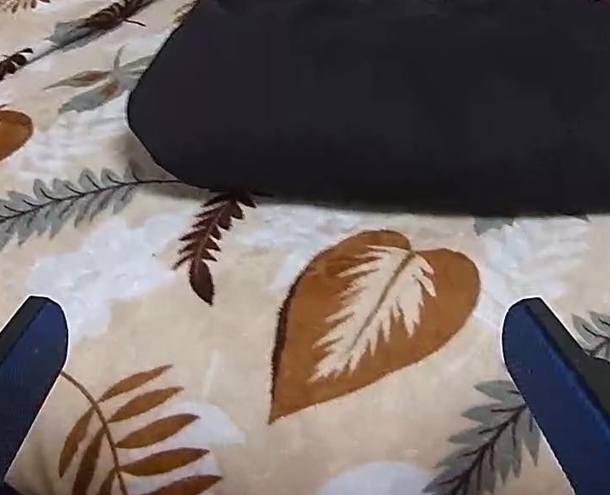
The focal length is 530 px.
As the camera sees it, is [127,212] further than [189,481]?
Yes

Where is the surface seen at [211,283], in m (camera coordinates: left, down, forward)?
(0.059, 0.023, 0.328)

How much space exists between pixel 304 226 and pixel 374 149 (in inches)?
2.94

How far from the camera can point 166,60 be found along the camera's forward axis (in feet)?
1.237

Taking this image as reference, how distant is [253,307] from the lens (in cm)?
32.0

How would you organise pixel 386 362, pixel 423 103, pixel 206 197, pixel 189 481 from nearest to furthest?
pixel 189 481 → pixel 386 362 → pixel 423 103 → pixel 206 197

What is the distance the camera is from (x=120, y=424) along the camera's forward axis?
0.271 m

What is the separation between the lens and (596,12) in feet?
1.367

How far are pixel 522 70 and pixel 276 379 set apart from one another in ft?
0.912

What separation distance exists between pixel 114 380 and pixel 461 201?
260 millimetres

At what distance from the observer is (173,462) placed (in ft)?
0.864

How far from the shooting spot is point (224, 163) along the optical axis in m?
0.351

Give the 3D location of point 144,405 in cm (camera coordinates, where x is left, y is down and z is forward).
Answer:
(8.8, 9.2, 27.7)

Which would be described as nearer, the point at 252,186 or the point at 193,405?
the point at 193,405

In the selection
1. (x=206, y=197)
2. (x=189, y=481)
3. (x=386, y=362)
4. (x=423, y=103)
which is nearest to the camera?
(x=189, y=481)

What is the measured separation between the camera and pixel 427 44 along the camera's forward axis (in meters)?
0.360

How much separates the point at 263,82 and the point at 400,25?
0.120m

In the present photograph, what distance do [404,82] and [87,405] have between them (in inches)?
11.39

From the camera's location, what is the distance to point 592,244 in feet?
1.180

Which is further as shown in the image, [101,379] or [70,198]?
[70,198]

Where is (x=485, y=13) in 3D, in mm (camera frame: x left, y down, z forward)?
(-162, -201, 411)

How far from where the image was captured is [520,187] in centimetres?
35.3

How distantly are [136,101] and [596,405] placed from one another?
358 mm
